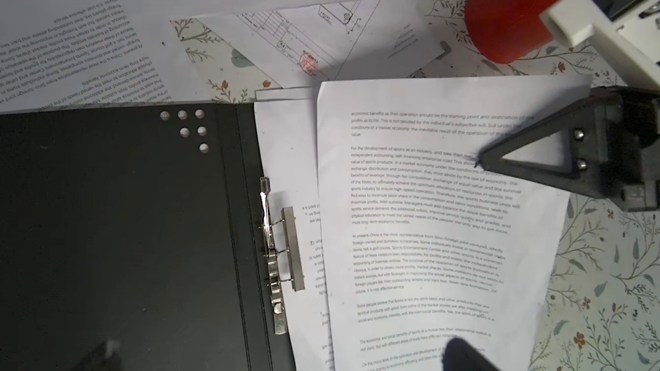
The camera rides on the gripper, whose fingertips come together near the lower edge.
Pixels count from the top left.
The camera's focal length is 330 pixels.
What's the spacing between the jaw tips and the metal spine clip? approximately 20.2 centimetres
